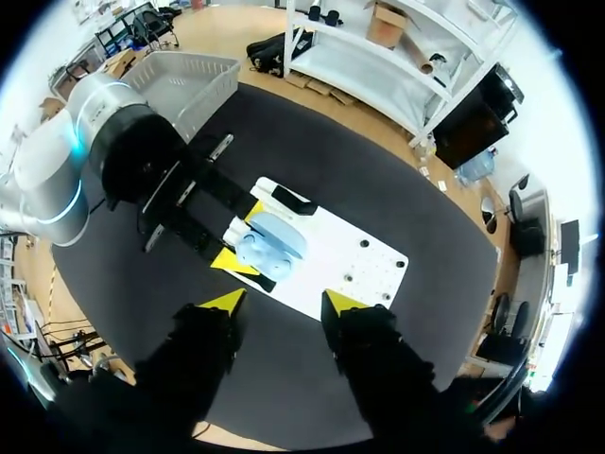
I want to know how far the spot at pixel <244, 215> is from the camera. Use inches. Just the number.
6.0
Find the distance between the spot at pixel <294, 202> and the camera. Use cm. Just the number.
29.2
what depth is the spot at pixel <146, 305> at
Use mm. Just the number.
259
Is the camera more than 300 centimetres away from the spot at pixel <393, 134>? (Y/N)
N.
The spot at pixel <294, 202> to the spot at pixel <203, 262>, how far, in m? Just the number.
0.168
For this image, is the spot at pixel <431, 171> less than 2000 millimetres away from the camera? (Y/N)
Y.
